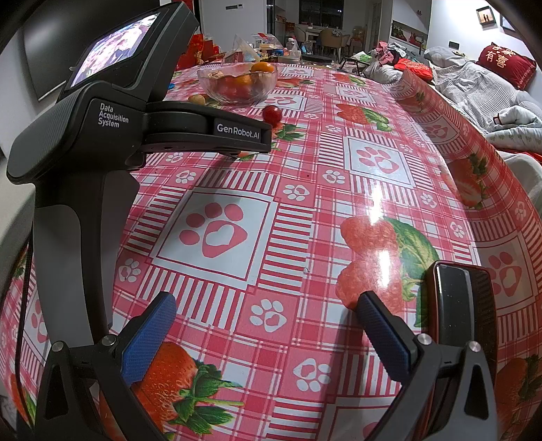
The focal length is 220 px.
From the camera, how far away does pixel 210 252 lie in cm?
13.0

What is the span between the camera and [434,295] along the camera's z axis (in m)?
0.101

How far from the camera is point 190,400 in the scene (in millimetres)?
73

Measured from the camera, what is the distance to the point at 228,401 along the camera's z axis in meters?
0.076

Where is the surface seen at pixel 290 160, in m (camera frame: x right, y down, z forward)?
(0.018, -0.055, 0.190)

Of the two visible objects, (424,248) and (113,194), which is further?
(424,248)

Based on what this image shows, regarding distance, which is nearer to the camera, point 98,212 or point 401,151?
point 98,212

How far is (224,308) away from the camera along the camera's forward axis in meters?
0.108

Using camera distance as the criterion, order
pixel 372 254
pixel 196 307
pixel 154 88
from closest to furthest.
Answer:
pixel 154 88
pixel 196 307
pixel 372 254

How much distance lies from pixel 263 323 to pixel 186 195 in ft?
0.373

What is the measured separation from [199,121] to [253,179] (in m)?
0.090

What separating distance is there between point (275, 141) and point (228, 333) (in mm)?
182

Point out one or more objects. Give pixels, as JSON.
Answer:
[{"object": "dark phone-like slab", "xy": [461, 309]}]

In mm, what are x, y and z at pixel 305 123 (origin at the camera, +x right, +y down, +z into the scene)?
(43, -119, 240)

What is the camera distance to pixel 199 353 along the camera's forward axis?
9.1 centimetres

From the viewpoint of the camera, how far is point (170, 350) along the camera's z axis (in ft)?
0.293

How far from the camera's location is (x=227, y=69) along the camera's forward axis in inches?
11.92
